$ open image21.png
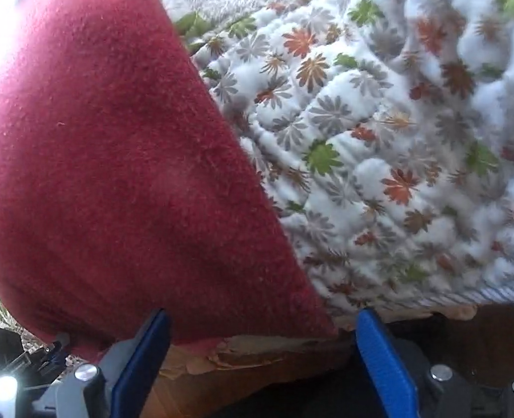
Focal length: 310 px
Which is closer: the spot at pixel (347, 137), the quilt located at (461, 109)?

quilt located at (461, 109)

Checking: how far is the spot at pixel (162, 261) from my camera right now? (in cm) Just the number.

16.8

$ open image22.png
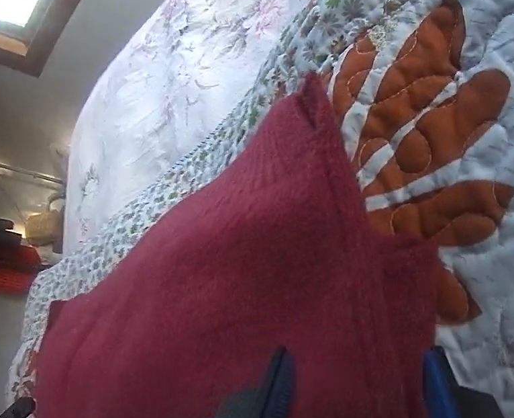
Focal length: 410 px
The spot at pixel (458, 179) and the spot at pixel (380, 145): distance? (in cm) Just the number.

3.8

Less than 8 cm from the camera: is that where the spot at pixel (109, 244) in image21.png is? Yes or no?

no

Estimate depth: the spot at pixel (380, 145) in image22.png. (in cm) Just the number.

17.1

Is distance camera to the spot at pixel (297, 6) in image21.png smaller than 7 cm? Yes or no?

no

